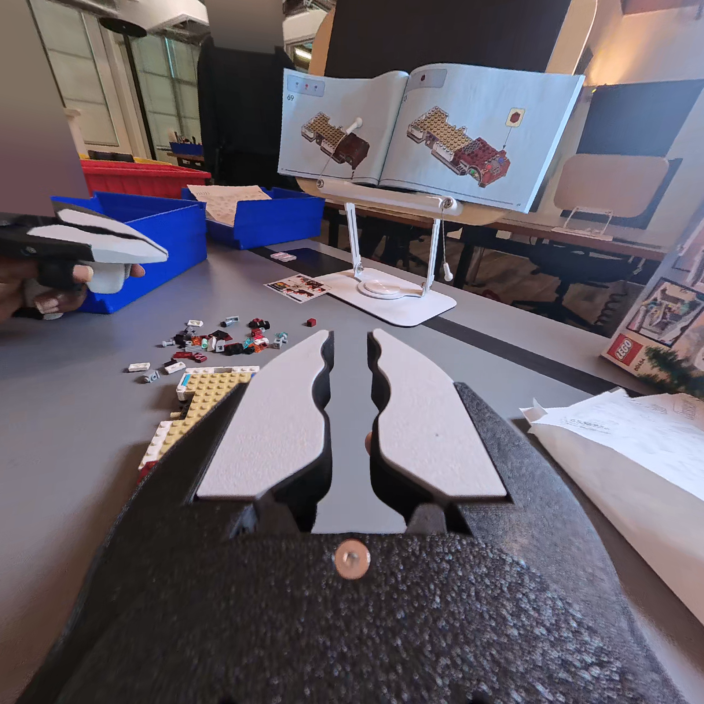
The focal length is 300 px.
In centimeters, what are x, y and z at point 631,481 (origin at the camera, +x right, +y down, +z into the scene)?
(17.4, 8.1, 18.4)

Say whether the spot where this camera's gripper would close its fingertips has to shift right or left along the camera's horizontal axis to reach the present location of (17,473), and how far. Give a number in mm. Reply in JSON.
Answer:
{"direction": "left", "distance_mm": 220}

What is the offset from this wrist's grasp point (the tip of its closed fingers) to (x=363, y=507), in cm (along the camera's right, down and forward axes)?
(0.8, 11.1, 5.2)

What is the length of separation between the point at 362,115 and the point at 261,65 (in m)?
1.072

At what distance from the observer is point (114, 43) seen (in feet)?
16.377

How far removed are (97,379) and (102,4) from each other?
7.769 meters

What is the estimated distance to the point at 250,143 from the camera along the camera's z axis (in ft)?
3.923

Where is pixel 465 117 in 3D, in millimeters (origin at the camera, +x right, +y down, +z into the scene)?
(127, -262, 330)

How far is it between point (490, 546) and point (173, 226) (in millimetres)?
562

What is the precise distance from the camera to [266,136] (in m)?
1.186

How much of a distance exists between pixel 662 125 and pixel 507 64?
1248 millimetres

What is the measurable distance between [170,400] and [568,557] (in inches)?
11.36

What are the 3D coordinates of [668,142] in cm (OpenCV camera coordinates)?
(111.7, -74.1, 104.2)

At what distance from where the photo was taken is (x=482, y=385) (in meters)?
0.321

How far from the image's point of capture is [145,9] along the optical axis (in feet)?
14.147

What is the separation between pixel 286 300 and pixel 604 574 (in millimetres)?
450

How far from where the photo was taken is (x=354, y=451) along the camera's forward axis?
0.233 meters

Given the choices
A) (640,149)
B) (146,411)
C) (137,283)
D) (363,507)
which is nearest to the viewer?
(363,507)

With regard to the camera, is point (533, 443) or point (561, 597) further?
point (533, 443)

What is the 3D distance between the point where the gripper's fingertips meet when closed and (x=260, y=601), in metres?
0.110

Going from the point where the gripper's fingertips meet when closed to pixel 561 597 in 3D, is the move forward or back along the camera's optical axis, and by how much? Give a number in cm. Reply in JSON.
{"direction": "back", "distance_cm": 9.9}

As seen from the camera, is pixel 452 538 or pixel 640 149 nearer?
pixel 452 538

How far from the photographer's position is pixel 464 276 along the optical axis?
2020 millimetres

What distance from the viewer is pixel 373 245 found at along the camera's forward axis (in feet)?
7.567

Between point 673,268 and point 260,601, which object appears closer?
point 260,601

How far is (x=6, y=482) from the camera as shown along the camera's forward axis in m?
0.189

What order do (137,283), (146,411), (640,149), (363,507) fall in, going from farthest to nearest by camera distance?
1. (640,149)
2. (137,283)
3. (146,411)
4. (363,507)
